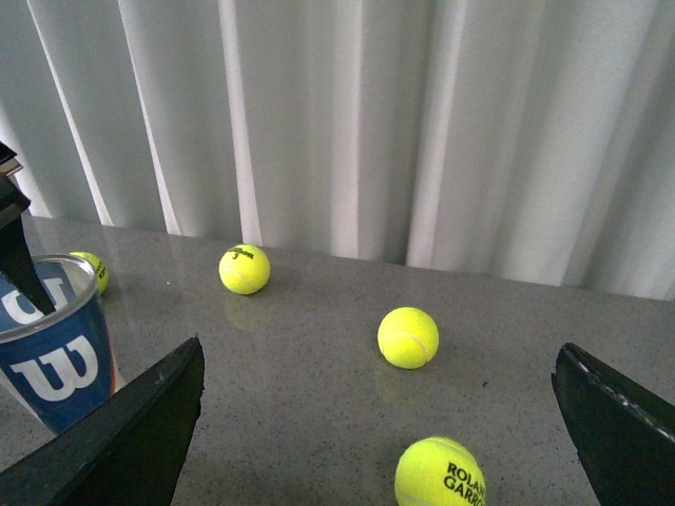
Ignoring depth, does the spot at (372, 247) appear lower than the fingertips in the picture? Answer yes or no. No.
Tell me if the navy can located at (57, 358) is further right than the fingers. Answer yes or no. no
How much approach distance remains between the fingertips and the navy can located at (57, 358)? Close to 0.107 metres.
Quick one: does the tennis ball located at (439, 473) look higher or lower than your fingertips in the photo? In the photo, the tennis ball located at (439, 473) appears lower than the fingertips.
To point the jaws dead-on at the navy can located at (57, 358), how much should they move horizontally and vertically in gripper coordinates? Go 0.175 metres left and 0.106 metres down.
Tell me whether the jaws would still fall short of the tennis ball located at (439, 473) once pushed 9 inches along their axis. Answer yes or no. no
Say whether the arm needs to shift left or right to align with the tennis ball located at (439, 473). My answer: right.
